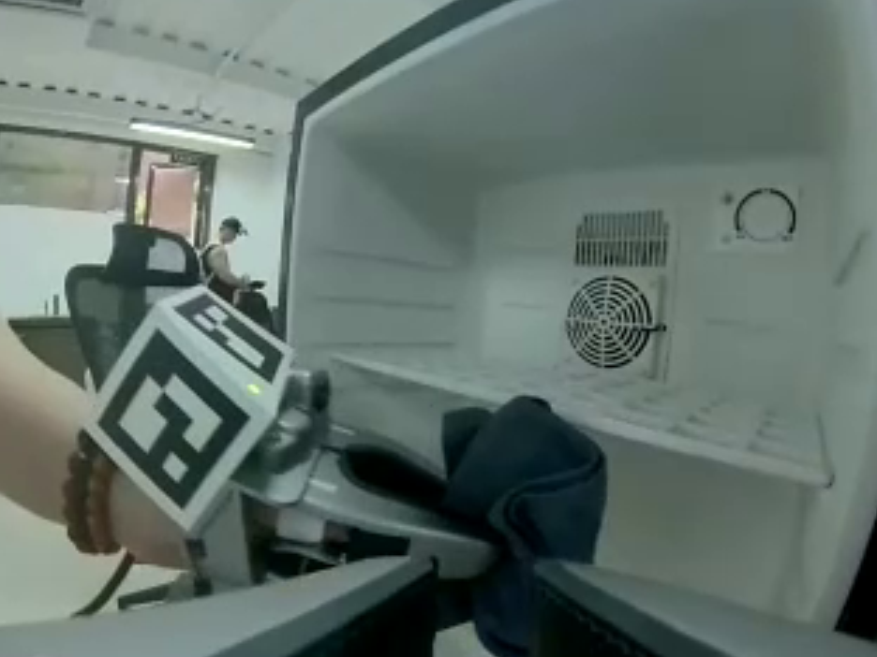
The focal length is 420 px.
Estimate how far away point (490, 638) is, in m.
0.194
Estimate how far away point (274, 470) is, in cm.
16.3
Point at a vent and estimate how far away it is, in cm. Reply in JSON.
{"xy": [611, 240], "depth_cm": 36.5}
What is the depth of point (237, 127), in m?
3.736
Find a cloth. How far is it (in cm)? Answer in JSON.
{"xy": [524, 475], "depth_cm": 18.1}
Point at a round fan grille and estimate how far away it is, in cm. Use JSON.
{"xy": [611, 324], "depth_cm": 35.5}
